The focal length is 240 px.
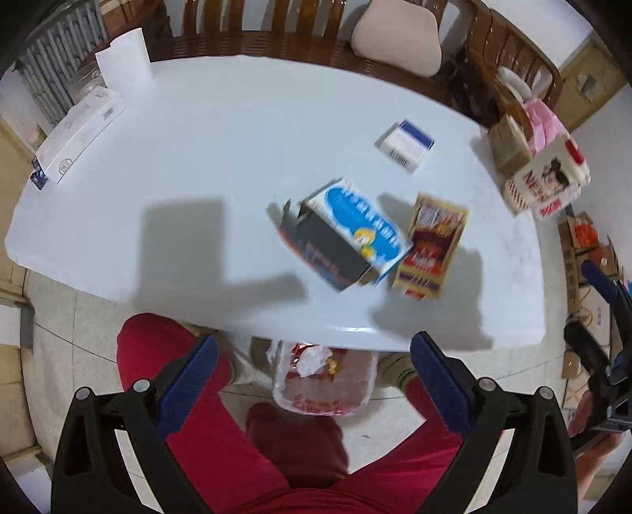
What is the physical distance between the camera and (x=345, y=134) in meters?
0.303

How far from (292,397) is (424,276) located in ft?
1.424

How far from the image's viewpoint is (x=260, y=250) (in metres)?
0.246

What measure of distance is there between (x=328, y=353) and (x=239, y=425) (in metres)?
0.379

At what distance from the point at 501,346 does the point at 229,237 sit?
0.401 m

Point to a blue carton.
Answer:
(352,233)

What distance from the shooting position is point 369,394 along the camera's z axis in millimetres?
501

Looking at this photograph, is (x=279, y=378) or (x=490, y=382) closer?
(x=490, y=382)

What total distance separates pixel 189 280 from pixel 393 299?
21.9 centimetres

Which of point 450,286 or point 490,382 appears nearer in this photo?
point 490,382

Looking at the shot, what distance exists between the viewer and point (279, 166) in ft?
0.895

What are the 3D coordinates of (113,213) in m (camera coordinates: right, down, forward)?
(-0.253, -0.066, 0.223)

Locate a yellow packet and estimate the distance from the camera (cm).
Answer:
(433,245), 24.0 cm

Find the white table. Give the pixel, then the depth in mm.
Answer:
[221,157], 264 mm

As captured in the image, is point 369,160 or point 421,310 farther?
point 369,160

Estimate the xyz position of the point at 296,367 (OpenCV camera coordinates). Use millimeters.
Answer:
(-48, 280, 630)

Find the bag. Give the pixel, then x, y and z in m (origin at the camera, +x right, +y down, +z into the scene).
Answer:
(324, 380), at (0.030, 0.326, 0.638)

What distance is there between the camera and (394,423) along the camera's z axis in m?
0.691

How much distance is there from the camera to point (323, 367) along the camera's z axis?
0.662 meters

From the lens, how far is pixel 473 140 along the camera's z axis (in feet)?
1.204

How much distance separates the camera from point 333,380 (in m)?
0.620
